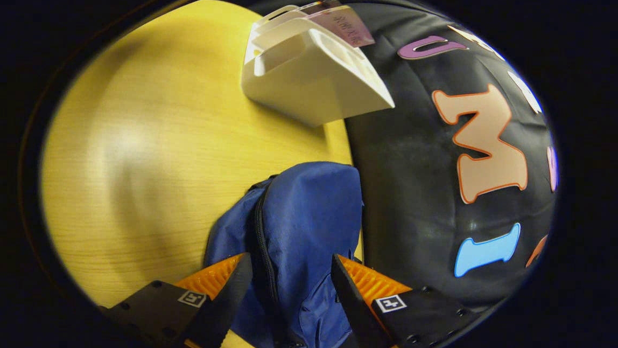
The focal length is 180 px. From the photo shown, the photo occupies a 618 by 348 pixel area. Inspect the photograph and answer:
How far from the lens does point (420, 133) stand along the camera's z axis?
405 mm

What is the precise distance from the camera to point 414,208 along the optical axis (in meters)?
0.410

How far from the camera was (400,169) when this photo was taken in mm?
439

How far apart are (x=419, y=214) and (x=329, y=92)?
413mm

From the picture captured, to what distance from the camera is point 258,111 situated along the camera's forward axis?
0.817ft

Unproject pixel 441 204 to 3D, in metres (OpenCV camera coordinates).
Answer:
(0.363, 0.085, 0.362)

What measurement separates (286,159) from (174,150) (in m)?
0.175

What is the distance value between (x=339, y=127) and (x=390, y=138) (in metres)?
0.160

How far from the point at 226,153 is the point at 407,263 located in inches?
22.40

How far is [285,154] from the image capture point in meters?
0.280

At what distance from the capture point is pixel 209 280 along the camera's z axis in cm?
7.4

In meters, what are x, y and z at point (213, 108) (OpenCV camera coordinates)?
(-0.121, -0.100, 0.185)

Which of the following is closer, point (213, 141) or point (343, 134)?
point (213, 141)

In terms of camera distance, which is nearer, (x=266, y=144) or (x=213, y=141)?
(x=213, y=141)

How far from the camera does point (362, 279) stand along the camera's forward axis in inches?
3.55

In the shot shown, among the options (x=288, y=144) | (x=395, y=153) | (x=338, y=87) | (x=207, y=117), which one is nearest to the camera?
(x=207, y=117)

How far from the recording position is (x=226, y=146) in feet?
0.635
